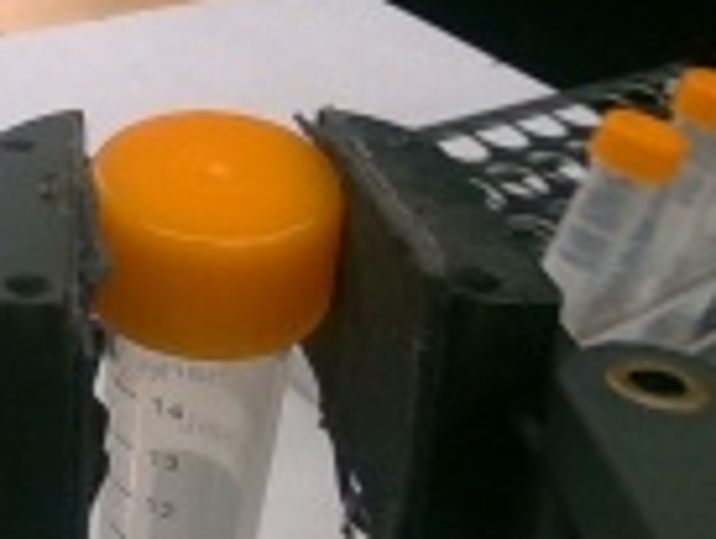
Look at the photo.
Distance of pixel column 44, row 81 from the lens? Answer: 51.4 cm
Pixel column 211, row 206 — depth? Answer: 9.3 cm
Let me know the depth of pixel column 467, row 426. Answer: 8.3 cm
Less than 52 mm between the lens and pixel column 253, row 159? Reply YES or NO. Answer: NO
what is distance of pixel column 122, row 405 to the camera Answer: 10.0 cm
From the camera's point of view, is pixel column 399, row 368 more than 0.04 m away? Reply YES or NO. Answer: YES
